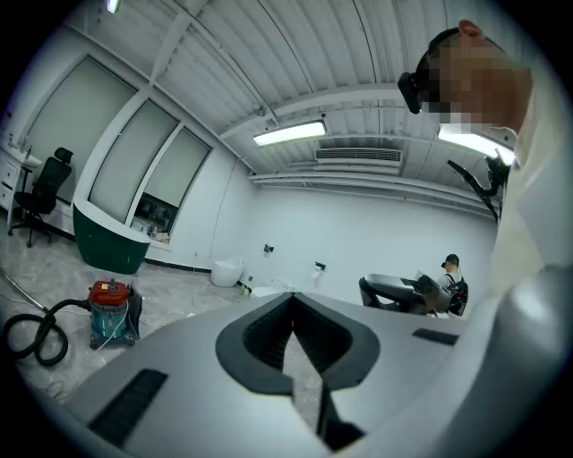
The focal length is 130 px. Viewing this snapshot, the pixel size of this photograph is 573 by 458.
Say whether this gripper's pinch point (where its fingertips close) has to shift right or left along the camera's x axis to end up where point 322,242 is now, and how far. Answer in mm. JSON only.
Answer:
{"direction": "right", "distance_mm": 592}

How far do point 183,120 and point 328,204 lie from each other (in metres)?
3.170

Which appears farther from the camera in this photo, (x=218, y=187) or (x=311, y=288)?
(x=218, y=187)

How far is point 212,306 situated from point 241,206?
7.646 feet

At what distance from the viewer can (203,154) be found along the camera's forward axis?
7.651 ft

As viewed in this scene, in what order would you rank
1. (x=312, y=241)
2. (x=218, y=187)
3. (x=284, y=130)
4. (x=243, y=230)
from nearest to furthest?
(x=284, y=130) → (x=312, y=241) → (x=218, y=187) → (x=243, y=230)

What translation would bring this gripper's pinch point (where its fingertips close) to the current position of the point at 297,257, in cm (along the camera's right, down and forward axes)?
(16.2, 47.2, 231.5)

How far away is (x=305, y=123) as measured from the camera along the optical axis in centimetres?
141.5

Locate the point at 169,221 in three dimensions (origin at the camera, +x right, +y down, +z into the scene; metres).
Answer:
(-2.298, -0.138, 2.122)

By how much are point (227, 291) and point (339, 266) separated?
2.066 meters

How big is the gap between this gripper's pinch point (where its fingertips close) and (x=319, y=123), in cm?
182.3

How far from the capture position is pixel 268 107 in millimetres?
1331

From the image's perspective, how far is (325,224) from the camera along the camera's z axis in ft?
7.855

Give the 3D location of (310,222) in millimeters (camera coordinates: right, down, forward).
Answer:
(414, -118, 2531)

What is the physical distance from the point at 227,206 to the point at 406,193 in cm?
361.2

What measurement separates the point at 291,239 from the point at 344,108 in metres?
2.241

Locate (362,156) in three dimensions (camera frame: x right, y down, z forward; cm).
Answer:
(109.1, -107.5, 171.6)

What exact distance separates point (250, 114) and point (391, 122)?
205.5cm

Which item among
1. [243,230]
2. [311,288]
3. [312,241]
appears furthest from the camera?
[243,230]

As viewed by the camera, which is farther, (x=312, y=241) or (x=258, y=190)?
(x=258, y=190)

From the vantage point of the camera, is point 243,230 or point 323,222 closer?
point 323,222

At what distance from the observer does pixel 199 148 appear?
2224mm

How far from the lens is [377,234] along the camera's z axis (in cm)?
195.5

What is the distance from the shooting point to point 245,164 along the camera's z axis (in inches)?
122.04

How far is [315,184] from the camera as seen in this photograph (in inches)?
106.35

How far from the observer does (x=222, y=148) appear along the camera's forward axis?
251.3 centimetres

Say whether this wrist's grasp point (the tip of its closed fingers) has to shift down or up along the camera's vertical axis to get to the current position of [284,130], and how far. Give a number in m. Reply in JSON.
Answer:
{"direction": "up", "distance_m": 1.387}
